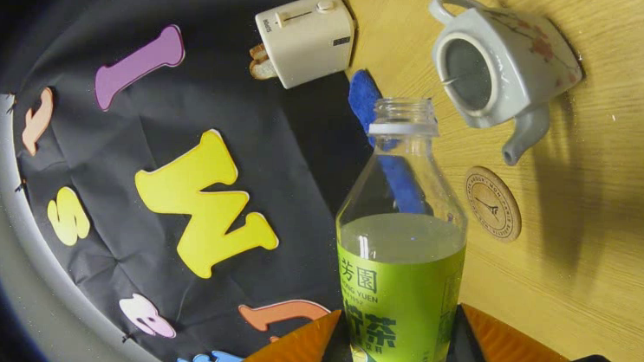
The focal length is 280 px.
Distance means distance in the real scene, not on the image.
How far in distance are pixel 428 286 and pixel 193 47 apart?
0.74 meters

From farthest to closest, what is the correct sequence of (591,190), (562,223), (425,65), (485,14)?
(425,65) > (562,223) > (591,190) > (485,14)

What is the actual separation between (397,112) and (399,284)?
0.08 meters

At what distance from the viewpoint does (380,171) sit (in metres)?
0.11

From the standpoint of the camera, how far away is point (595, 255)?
0.396 feet

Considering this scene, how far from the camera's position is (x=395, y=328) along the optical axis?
97 mm

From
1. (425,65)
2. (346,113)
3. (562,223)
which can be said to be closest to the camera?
(562,223)

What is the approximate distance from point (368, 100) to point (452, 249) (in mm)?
414

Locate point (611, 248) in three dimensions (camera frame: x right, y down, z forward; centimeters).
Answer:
(19.1, 5.0, 10.4)

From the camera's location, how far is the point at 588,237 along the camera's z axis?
0.413 feet

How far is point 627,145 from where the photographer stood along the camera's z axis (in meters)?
0.08

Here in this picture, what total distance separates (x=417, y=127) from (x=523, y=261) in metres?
0.25

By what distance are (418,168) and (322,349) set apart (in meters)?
0.10

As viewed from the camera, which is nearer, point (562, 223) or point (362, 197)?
point (362, 197)

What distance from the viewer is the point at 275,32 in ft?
1.16

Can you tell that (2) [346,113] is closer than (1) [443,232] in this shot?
No

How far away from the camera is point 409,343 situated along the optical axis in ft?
0.32

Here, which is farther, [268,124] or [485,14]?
[268,124]

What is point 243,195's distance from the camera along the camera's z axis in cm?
61.7

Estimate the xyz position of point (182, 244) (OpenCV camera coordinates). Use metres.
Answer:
(-0.378, 0.174, 0.648)

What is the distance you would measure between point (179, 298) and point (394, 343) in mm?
790

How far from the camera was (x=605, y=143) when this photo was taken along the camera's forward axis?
9.2 centimetres

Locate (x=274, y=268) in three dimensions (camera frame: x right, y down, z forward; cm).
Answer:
(-12.6, 23.5, 64.4)
